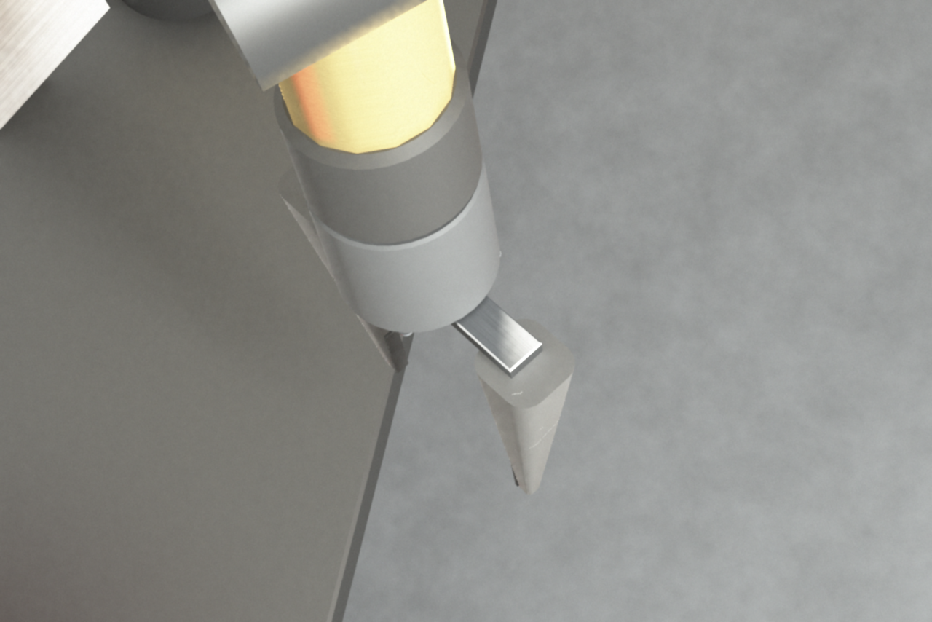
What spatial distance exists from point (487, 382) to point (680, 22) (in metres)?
1.087

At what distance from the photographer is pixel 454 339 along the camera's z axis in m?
1.441

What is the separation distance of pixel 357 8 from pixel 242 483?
44.0cm

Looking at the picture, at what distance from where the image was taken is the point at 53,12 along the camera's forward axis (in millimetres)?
812

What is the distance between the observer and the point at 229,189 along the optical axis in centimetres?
81.0

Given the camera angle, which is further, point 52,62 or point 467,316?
point 52,62

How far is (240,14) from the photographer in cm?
34.6

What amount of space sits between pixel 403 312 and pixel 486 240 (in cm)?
3.6

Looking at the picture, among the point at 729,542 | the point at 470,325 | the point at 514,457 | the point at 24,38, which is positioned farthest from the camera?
the point at 729,542

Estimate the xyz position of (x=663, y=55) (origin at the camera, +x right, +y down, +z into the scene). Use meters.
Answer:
(0.199, -0.256, 1.509)

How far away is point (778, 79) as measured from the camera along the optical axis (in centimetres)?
148.9

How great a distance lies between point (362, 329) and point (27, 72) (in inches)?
9.38

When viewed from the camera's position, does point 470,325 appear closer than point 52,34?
Yes

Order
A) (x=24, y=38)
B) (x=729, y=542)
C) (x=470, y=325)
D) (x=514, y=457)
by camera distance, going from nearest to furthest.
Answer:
1. (x=470, y=325)
2. (x=514, y=457)
3. (x=24, y=38)
4. (x=729, y=542)

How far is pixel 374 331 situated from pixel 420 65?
0.227m

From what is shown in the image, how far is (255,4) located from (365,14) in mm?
30

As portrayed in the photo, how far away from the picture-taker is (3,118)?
0.831 meters

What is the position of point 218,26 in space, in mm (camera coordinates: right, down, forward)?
(-138, -159, 841)

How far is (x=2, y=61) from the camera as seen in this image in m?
0.801

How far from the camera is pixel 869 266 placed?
142.2cm

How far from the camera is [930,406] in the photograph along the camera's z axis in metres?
1.376

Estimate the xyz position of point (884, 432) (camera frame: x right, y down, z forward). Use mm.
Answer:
(382, 111, 1373)
